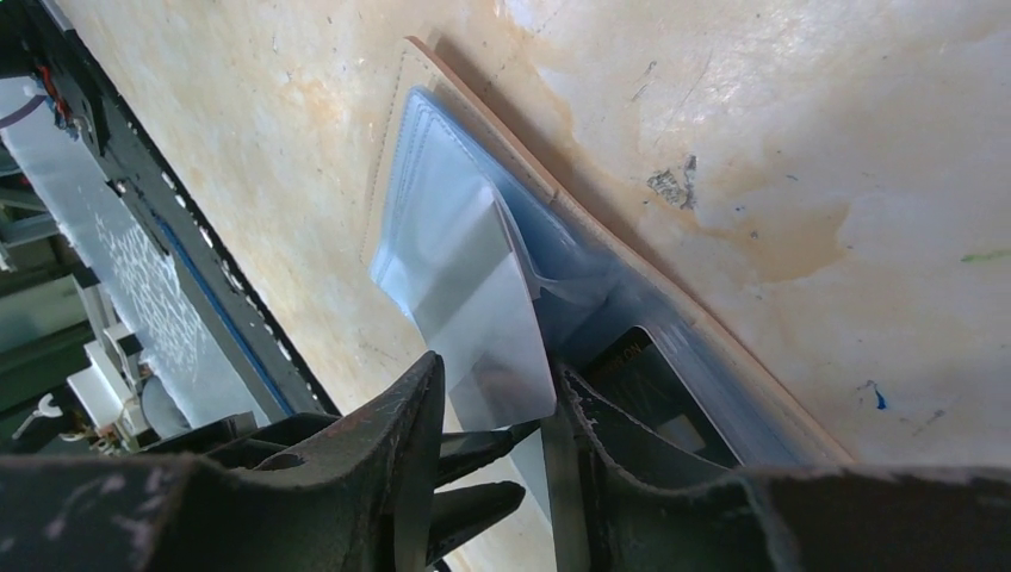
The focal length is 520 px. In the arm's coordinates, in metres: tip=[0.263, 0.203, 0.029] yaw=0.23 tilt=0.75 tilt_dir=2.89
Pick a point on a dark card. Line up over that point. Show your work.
Dark card: pixel (650, 386)
Going straight down, the gripper lands at: (492, 360)
Error right in the picture ≈ 0.044 m
Error up in the picture ≈ 0.008 m (as if seen from straight overhead; perspective puts the point's pixel below the landing spot)
Picture right, in the arm's axes = (cos(yaw), sin(yaw)) = (cos(0.23), sin(0.23)) = (0.974, 0.228)
Picture up, in the arm's axes = (-sin(yaw), cos(yaw)) = (-0.228, 0.974)
Move = error right * picture right + error up * picture up = 0.044 * (0.974, 0.228) + 0.008 * (-0.228, 0.974) = (0.041, 0.018) m
Goal = tip + move = (0.263, 0.203) + (0.041, 0.018) = (0.304, 0.221) m
Length of the move = sqrt(0.041^2 + 0.018^2) = 0.045 m
Lined up already (within 0.02 m)? 0.045 >= 0.02, so no
